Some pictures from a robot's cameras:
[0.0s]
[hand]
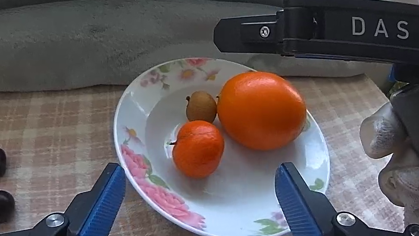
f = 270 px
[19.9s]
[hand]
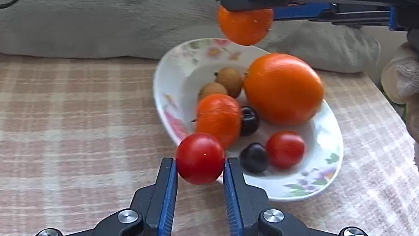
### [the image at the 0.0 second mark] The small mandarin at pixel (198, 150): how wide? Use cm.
About 3.4 centimetres, judging by the image.

